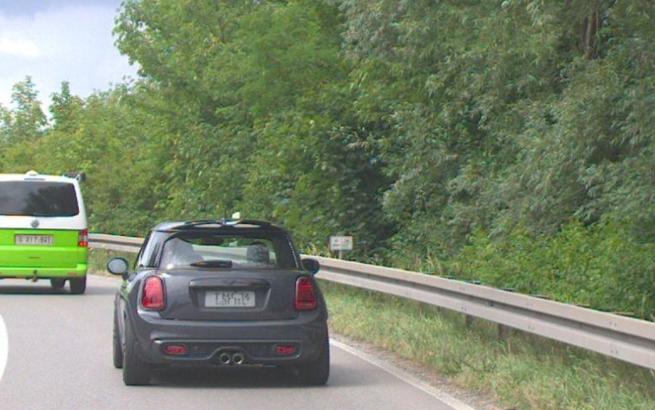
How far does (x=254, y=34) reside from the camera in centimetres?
6080

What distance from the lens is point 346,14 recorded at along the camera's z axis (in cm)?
5411

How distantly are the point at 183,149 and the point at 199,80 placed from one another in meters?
7.03

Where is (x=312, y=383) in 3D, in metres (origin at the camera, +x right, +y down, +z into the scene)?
(-0.13, 1.57, 25.74)

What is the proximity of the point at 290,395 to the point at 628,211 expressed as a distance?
1422 cm

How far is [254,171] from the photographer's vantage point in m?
57.3

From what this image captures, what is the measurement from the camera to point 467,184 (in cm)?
4489

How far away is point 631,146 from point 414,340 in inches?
384

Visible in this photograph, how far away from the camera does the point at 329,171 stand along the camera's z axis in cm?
5393

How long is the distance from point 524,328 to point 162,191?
133ft

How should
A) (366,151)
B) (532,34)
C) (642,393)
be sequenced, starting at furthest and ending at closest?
1. (366,151)
2. (532,34)
3. (642,393)

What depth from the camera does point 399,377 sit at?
2625cm

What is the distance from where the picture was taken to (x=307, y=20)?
52286mm

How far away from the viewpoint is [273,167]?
57608 mm

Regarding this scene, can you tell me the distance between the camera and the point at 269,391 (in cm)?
2449

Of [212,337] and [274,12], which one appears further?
[274,12]

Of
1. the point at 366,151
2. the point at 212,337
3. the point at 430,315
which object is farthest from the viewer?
the point at 366,151

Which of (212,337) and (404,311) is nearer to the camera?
(212,337)

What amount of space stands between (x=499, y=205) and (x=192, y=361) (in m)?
18.1

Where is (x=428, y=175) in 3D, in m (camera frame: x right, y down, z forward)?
(1.57, -0.46, 45.19)

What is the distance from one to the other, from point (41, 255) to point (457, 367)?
802 inches

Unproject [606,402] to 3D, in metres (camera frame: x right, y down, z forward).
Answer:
(1.96, 1.38, 20.42)

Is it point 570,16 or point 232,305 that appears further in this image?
point 570,16
